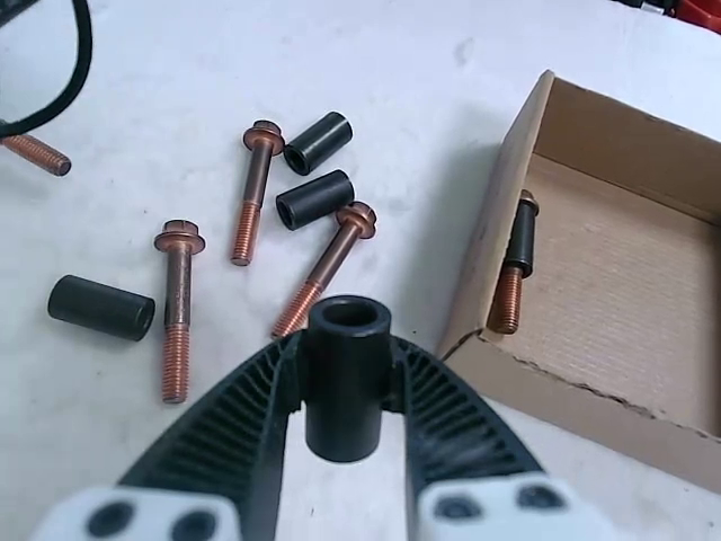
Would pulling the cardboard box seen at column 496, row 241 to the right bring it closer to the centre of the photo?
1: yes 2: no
2: no
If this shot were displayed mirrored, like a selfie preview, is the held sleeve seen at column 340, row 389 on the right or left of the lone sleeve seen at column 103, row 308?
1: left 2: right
1: left
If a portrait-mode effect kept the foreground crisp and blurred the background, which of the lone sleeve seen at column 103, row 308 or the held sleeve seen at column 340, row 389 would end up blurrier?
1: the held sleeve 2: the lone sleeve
2: the lone sleeve
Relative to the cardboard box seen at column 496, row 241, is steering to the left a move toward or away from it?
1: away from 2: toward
1: away from
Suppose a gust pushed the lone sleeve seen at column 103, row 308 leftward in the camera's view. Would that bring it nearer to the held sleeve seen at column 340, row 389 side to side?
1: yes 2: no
2: no
